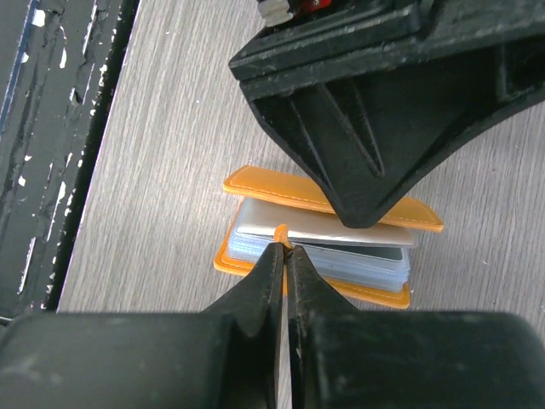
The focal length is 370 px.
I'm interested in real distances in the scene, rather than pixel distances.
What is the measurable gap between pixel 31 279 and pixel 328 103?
0.248 m

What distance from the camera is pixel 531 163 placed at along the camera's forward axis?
234 mm

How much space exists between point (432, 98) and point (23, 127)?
26.9 centimetres

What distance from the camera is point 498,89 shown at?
0.081 meters

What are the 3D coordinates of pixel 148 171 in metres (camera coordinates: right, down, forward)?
(-0.083, -0.022, 0.253)

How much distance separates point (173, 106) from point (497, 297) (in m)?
0.250

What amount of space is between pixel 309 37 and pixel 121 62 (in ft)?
0.709

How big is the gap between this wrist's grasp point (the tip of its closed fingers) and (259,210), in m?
0.033

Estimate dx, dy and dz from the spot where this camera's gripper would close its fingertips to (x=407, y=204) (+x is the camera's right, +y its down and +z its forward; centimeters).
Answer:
(6.2, -2.0, 2.9)

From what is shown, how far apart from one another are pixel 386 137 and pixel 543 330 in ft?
0.690

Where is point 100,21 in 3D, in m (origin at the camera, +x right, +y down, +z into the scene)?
(-0.118, -0.126, 0.261)

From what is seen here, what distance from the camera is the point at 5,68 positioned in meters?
0.260

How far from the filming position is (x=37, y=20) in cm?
26.2

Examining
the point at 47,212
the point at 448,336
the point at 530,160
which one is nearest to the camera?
the point at 448,336

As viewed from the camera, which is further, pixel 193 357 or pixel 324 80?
pixel 324 80

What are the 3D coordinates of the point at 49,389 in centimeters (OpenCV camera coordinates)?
(-1.8, 1.5, 3.1)

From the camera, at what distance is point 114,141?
25.5 cm

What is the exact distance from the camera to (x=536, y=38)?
7.2cm

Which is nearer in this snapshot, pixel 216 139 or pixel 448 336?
pixel 448 336

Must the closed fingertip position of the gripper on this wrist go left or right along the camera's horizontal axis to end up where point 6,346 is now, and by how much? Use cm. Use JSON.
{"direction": "left", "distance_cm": 2.8}

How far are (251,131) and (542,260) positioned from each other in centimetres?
20.9

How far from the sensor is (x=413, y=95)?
0.317ft

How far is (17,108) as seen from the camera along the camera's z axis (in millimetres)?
259

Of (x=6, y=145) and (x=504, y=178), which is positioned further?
(x=6, y=145)

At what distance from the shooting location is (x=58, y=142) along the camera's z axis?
25.7cm

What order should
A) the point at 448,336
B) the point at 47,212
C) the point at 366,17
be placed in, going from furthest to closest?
the point at 47,212 > the point at 366,17 > the point at 448,336

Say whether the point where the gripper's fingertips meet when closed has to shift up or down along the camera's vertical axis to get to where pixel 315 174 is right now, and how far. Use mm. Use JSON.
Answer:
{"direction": "up", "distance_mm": 31}
